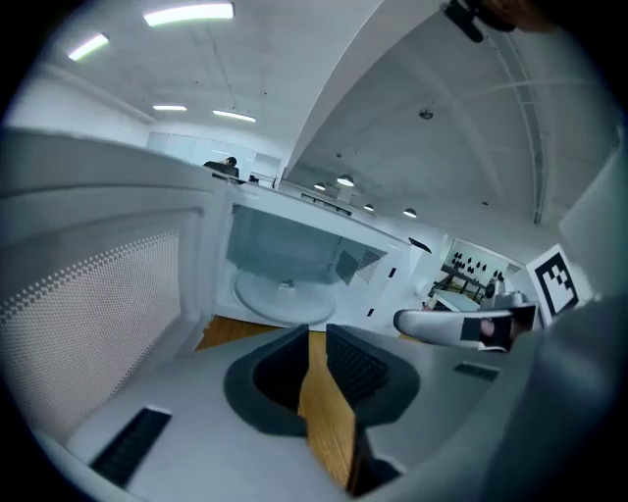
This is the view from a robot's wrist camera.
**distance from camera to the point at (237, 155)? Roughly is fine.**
3.6 meters

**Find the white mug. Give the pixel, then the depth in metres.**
Not in the image

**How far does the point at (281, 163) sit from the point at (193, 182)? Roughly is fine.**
5.0 meters

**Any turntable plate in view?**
Yes

